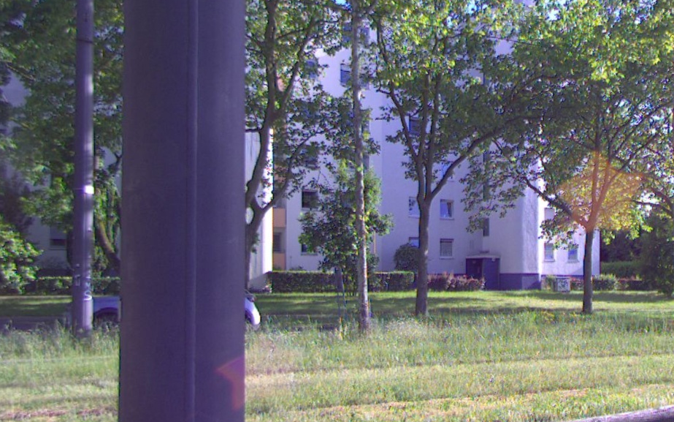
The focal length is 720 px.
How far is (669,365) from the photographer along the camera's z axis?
9739mm

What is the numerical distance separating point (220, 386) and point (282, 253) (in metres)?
39.2

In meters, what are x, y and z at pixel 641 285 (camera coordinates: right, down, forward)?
(21.83, 5.05, 48.72)

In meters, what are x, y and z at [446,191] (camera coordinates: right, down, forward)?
(8.13, -1.41, 52.73)

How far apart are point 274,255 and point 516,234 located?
17.0m

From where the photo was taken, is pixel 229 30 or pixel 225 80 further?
pixel 225 80

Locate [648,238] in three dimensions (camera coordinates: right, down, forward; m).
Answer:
(21.17, 1.69, 46.36)

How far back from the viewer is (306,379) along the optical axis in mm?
8610

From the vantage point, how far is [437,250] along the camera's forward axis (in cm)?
5214

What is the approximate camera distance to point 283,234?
155 ft

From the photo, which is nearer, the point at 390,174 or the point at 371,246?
the point at 371,246

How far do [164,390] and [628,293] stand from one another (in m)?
40.4

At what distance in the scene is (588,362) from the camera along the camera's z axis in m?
9.61

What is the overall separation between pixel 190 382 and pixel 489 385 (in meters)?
3.42

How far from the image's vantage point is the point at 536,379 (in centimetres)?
872

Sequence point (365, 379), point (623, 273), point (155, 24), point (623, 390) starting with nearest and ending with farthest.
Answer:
point (155, 24) < point (623, 390) < point (365, 379) < point (623, 273)

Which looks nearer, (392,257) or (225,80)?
(225,80)

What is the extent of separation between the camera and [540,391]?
7.81 m

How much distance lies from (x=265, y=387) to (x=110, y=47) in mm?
6479

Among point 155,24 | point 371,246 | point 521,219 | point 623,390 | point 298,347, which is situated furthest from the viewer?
point 521,219

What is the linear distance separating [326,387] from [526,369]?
9.59 ft

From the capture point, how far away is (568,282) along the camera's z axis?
51.0 m

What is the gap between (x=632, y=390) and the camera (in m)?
7.79
